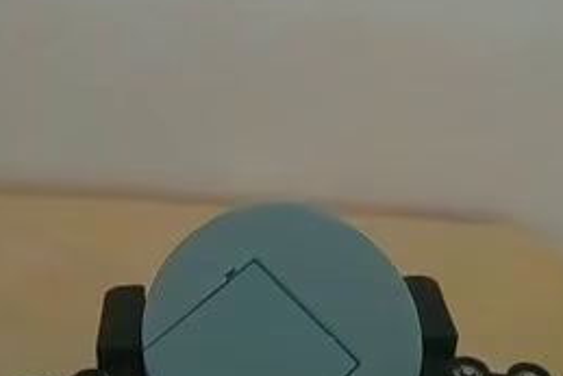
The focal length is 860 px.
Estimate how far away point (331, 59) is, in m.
0.29
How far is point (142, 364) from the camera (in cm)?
15.3
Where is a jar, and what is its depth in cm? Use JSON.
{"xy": [279, 333], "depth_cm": 14.9}
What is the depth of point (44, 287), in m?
0.34
